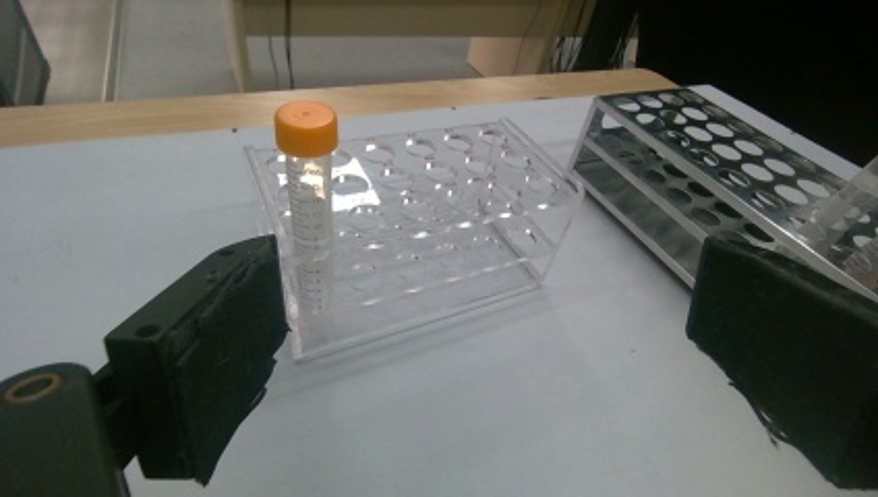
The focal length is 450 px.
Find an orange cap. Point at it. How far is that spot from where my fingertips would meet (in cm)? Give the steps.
Where the fingertips would meet: at (477, 278), depth ~ 11.4 cm
Orange cap: at (305, 123), depth ~ 14.8 cm
Ahead = object depth - fingertip depth = 14.8 - 11.4 = 3.4 cm
Right of the fingertips ~ -5.4 cm
Down from the fingertips ~ -4.9 cm
Straight-line distance = sqrt(ahead**2 + right**2 + down**2) = sqrt(3.4**2 + (-5.4)**2 + (-4.9)**2) = 8.0 cm
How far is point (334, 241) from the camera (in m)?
0.18
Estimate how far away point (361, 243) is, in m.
0.19
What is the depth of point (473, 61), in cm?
227.2
